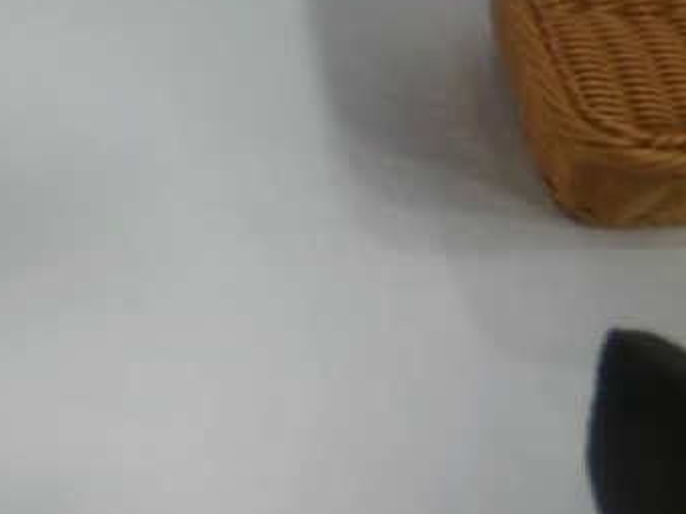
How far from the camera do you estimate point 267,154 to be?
0.474m

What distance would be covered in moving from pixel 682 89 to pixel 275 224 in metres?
0.214

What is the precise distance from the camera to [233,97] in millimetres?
492

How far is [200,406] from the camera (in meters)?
0.398

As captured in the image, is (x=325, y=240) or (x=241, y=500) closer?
(x=241, y=500)

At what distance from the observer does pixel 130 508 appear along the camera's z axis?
372mm

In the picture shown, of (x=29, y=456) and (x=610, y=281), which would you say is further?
(x=610, y=281)

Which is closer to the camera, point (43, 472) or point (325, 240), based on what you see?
point (43, 472)

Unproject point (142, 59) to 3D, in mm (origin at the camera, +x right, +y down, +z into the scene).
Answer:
(-98, -96, 498)

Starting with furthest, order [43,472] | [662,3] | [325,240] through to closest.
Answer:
[662,3]
[325,240]
[43,472]

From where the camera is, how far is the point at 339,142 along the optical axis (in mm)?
484

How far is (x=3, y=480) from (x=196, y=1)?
26.7 cm

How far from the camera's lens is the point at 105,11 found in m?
0.514

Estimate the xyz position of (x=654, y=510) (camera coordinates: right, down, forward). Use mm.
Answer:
(32, 26, 113)

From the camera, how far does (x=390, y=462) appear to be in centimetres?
39.6

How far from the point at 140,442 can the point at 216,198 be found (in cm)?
11.9

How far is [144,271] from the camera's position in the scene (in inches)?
16.92

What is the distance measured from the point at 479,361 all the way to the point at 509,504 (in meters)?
0.059

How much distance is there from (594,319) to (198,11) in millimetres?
245

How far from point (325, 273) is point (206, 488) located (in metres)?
0.107

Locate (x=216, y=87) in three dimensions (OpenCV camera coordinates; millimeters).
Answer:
(-61, -81, 494)

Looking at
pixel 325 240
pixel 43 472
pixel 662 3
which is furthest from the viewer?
pixel 662 3

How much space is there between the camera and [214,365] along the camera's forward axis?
16.10 inches
